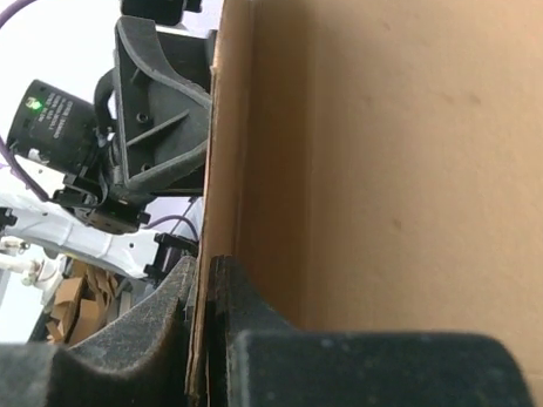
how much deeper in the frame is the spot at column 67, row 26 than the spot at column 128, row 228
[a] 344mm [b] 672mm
a

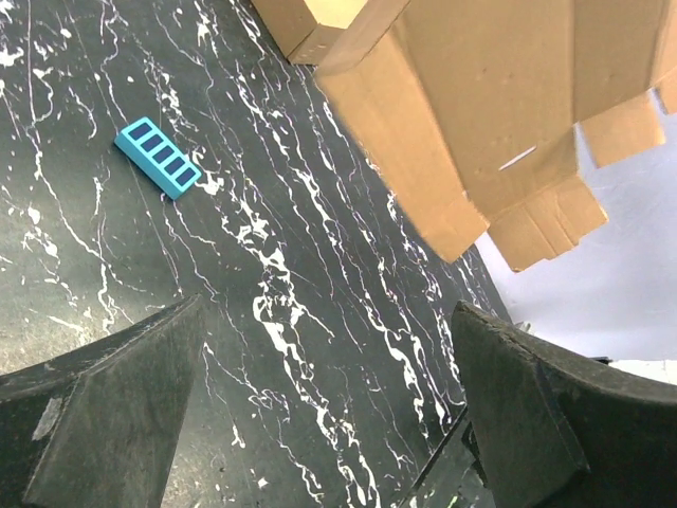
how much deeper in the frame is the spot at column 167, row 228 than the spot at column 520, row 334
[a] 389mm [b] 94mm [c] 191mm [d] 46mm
c

